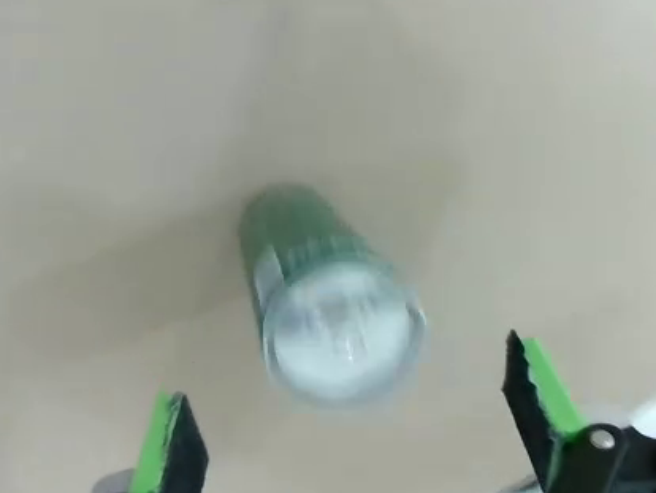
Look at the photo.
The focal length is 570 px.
1. Check whether the point at column 89, row 482 lies at a greater depth than the point at column 338, row 62.
1: No 2: Yes
2
2. Tell me how far into the scene the point at column 431, row 48 sits, measured from the camera.
1: 0.515 meters 2: 0.290 meters 3: 0.164 meters 4: 0.912 meters
2
3. The point at column 260, row 8 to the point at column 431, row 48, how far?
1: 0.155 meters 2: 0.056 meters 3: 0.259 meters 4: 0.093 meters
4
4. From where this photo was taken, how far away is the point at column 164, row 292?
1: 0.643 meters 2: 0.302 meters 3: 0.142 meters
2
5. Depth to the point at column 108, row 341, please.
1: 0.482 meters 2: 0.303 meters
2
6. How far does the point at column 260, row 8 lie from the point of view of this shot?
1: 1.177 meters 2: 0.266 meters 3: 0.560 meters
2
7. 0.2 meters — is the point at column 67, row 289 closer than that to the camera?
1: No 2: Yes
1
